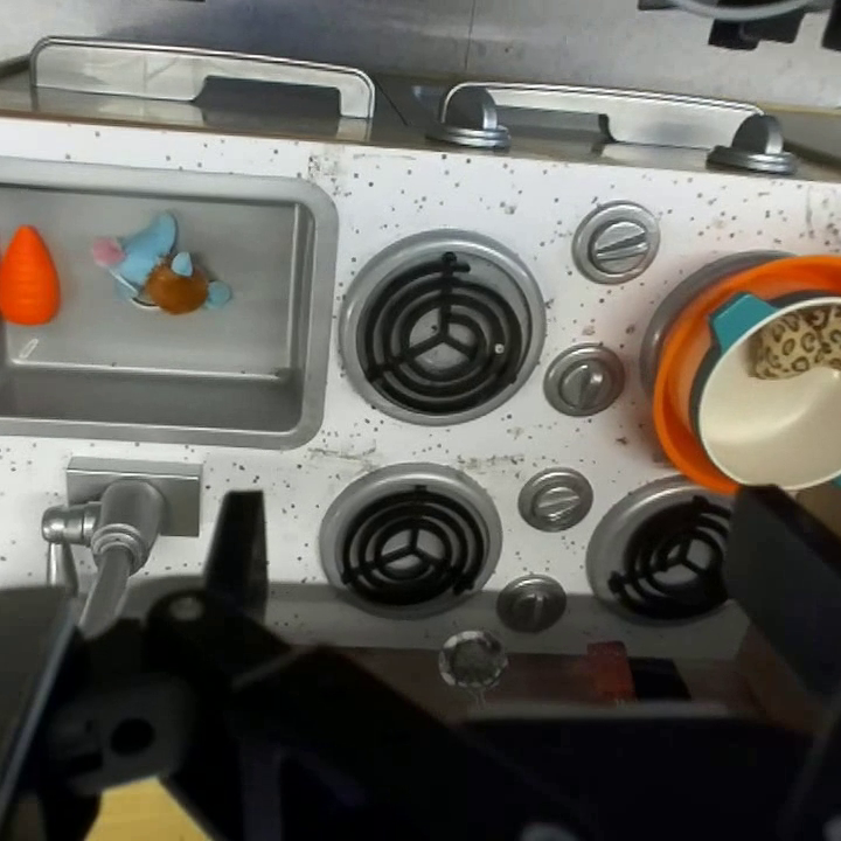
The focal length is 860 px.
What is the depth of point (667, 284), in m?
0.56
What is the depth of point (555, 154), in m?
0.55
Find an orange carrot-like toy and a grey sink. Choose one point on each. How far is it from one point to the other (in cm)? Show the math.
Orange carrot-like toy: at (29, 280), depth ≈ 62.6 cm
Grey sink: at (132, 428), depth ≈ 61.0 cm
Gap in the image plane ≈ 13.3 cm
Depth gap = 62.6 − 61.0 = 1.6 cm
Total distance = √(gap in the image plane² + depth gap²) = √(13.3² + 1.6²) = 13.4 cm
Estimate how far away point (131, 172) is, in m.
0.54
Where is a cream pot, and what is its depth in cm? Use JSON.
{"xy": [792, 408], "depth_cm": 55.7}
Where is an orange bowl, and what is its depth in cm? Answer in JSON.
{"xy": [676, 408], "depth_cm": 52.9}
